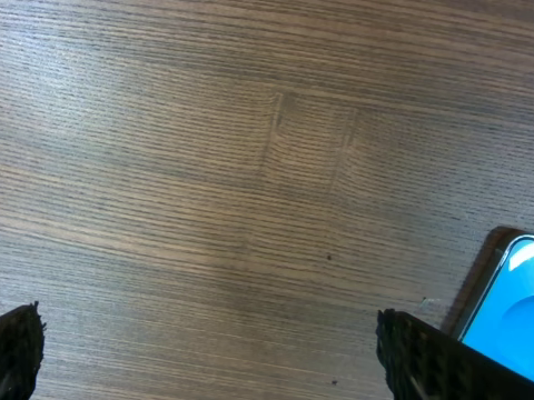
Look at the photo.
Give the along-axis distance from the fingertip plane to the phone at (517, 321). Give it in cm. In the pointing direction, the distance still to close between the jaws and the phone at (517, 321) is 7.2 centimeters.
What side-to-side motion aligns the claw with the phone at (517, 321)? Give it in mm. Laterally, the phone at (517, 321) lies away from the gripper tips by 160 millimeters right.
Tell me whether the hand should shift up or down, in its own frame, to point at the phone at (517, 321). In the gripper's frame, pointing straight at the phone at (517, 321) requires the gripper to move down.
